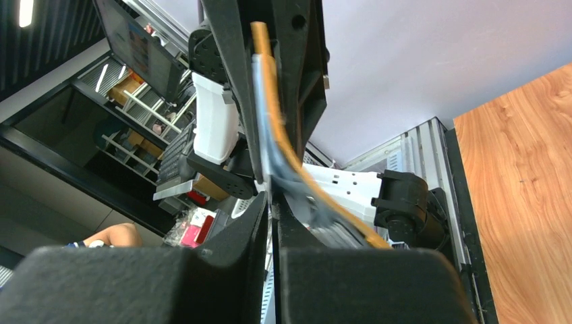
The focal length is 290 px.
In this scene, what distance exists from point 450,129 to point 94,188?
162.21 inches

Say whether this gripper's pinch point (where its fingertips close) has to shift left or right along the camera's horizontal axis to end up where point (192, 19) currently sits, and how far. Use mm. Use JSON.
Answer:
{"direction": "left", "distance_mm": 195}

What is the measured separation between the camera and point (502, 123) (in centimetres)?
51.8

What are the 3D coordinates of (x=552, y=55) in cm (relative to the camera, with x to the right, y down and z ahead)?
(48.0, -18.6, 51.3)

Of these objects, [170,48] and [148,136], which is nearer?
[170,48]

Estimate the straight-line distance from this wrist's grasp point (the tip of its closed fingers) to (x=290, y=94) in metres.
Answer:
0.056

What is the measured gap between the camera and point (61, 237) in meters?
3.648

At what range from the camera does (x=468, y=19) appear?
51.0 cm

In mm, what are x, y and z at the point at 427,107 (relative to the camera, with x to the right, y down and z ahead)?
(327, -119, 652)

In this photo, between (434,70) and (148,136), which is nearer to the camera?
(434,70)

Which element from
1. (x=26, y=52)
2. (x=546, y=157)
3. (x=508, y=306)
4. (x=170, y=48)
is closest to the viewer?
(x=508, y=306)

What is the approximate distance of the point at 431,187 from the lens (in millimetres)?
551

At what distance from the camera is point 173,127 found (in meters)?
4.164

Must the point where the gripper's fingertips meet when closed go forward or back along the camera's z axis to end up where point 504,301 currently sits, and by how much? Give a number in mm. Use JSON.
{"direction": "forward", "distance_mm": 207}

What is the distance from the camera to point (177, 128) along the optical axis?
418.0cm

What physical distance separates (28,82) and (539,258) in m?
4.723

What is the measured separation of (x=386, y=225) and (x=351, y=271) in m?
0.420

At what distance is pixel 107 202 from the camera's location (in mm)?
3710

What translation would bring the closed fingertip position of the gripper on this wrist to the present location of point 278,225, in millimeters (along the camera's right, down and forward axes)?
(4, 2, -51)

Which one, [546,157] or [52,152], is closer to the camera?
[546,157]

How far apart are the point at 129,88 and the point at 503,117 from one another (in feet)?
14.733

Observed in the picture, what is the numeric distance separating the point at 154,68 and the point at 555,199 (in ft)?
2.441

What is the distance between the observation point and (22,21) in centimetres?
274.8

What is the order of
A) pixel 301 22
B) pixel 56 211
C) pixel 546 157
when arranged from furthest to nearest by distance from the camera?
pixel 56 211
pixel 546 157
pixel 301 22

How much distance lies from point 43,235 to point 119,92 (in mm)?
2044

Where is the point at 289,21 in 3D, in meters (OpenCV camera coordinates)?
(0.003, -0.074, 0.154)

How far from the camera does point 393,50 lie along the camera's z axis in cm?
58.3
